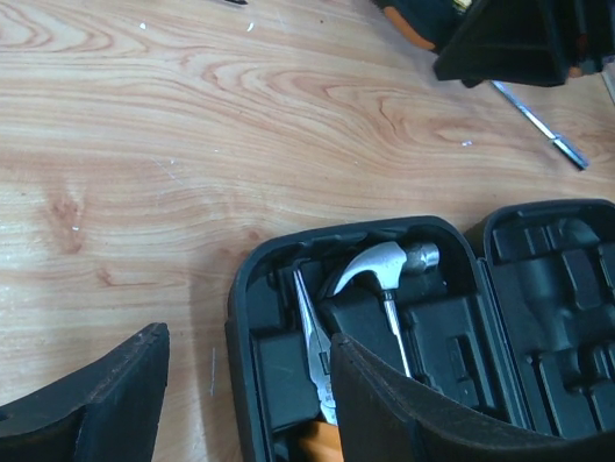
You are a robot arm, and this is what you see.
Query: Which side of the photo is the case at (x=507, y=326) on, left or right?
Result: right
Query: Which way should the camera pan to push the case at (x=507, y=326) further from the centre of the view, right or left?
Result: left
